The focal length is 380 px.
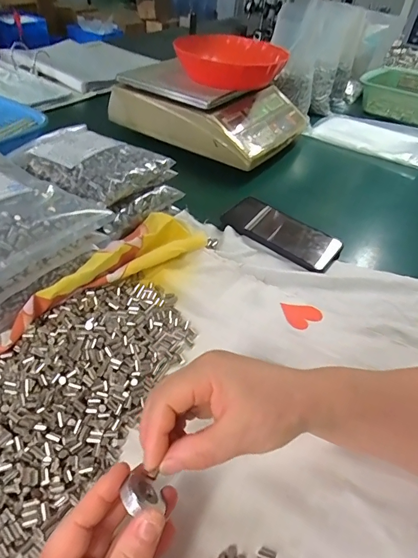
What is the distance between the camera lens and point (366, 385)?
0.265m

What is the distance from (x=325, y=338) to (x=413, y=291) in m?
0.151

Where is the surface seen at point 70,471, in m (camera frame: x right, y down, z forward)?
(-0.103, 0.143, 0.283)

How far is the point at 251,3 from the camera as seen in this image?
4.334ft

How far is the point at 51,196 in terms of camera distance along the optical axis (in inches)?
15.20

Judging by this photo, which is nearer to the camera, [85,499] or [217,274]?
[85,499]

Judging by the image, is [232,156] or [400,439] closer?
[400,439]

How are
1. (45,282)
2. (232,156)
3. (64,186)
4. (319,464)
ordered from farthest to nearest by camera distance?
(232,156) > (64,186) > (45,282) > (319,464)

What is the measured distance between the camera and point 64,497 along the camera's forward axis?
27.5cm

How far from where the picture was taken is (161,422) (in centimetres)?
22.4

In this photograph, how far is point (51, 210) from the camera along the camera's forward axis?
0.375 metres

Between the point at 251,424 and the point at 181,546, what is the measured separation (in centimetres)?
11.0

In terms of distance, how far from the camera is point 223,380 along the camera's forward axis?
9.17 inches

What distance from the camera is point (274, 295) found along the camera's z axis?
1.473 feet

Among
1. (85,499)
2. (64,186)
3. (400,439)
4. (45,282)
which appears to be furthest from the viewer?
(64,186)

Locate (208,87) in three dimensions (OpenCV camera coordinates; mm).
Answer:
(-1, -341, 681)

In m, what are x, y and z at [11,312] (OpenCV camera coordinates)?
(-0.187, 0.032, 0.359)

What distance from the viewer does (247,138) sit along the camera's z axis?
2.202ft

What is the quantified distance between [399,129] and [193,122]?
0.487 meters

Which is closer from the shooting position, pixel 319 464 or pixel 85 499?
pixel 85 499

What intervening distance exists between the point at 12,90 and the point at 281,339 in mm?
829

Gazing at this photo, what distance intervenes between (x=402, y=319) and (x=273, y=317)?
147 millimetres

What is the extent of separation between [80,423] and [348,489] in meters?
0.217
